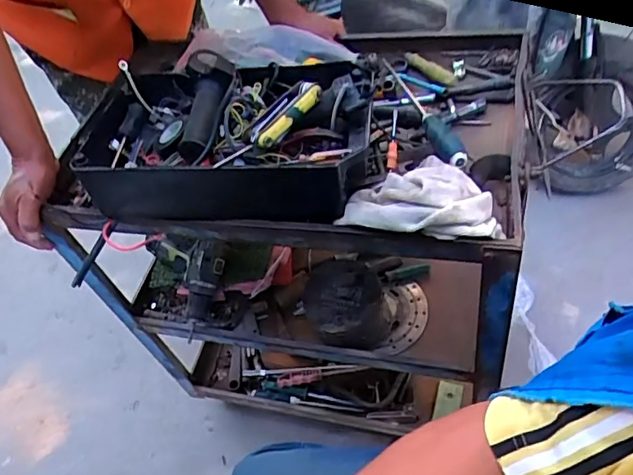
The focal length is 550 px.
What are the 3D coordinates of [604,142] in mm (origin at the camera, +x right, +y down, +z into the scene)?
(734, -243, 1395)

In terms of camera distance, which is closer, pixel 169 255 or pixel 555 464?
pixel 555 464

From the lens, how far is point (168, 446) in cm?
118.5

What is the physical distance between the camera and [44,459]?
46.51 inches

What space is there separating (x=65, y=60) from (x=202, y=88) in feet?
1.155

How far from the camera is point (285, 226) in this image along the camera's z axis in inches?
24.46

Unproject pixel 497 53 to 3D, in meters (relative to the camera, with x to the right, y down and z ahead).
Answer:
(0.266, -0.269, 0.800)

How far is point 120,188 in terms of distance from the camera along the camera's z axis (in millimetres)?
621

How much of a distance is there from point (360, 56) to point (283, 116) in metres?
0.306

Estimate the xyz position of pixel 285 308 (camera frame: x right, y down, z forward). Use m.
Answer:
(-0.052, 0.121, 0.934)

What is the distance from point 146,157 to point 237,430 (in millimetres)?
732

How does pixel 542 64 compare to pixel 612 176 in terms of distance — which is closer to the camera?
pixel 542 64

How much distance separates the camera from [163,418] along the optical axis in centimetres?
122.2

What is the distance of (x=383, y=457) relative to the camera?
1.147ft

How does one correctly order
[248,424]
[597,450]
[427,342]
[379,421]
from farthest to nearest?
[248,424]
[379,421]
[427,342]
[597,450]

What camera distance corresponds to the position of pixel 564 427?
317mm

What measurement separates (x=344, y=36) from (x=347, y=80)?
0.201 metres

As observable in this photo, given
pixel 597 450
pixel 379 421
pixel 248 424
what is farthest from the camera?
pixel 248 424

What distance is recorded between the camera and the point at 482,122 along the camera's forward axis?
740 mm

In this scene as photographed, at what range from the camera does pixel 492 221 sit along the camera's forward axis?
56.6 cm

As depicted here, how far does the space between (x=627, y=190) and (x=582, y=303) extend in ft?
1.100

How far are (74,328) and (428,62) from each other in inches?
40.06

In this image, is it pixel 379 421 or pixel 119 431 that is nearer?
pixel 379 421
